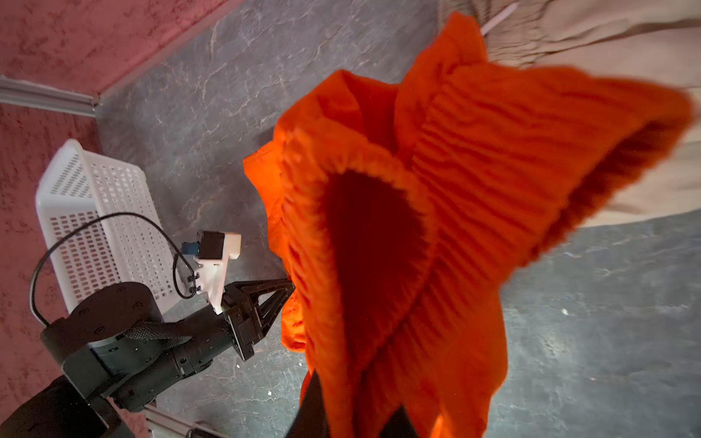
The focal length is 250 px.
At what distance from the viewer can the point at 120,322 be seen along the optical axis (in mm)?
213

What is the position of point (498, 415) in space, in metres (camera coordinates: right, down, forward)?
(0.174, 0.217, 0.282)

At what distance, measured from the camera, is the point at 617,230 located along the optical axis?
8.68 inches

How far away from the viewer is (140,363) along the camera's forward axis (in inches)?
9.06

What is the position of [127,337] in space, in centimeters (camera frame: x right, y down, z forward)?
(-18.9, 10.1, 21.2)

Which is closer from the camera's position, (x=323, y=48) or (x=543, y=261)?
(x=543, y=261)

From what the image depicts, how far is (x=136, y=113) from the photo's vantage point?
1.683 feet

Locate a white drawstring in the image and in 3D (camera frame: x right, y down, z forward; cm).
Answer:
(497, 16), at (12.4, -15.1, 20.2)

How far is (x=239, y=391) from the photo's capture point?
47.4cm

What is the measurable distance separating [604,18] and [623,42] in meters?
0.022

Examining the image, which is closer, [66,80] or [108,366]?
[108,366]

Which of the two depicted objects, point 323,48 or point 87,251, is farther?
point 87,251

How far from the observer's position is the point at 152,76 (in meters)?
0.476

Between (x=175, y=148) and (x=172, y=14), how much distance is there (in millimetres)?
207

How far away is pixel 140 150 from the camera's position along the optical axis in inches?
20.59

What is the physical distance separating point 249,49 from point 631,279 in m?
0.513

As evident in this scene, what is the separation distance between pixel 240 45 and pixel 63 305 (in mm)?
643

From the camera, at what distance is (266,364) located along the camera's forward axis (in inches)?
17.11
